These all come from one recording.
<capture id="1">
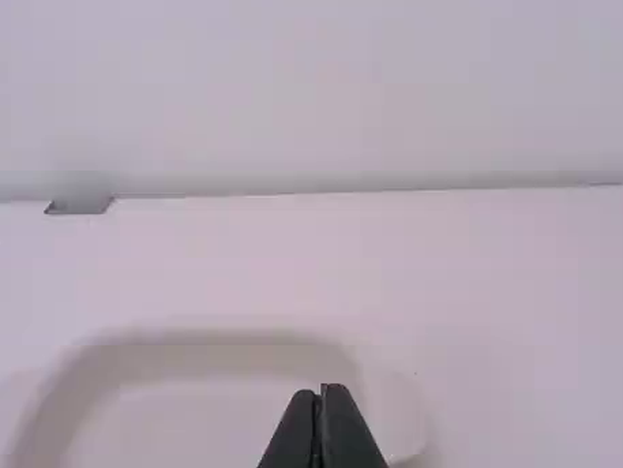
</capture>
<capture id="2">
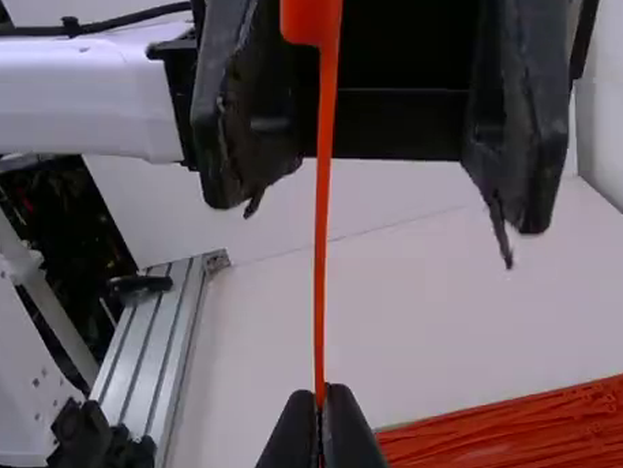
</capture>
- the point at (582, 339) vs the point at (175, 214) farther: the point at (175, 214)
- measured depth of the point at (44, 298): 46 in
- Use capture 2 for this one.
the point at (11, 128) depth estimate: 10 in
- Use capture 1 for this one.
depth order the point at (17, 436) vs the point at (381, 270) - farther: the point at (381, 270)
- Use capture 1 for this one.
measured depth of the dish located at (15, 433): 11 in
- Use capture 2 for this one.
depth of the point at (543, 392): 22 in
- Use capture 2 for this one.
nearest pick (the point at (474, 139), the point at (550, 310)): the point at (474, 139)
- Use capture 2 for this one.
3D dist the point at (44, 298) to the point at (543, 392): 41 in
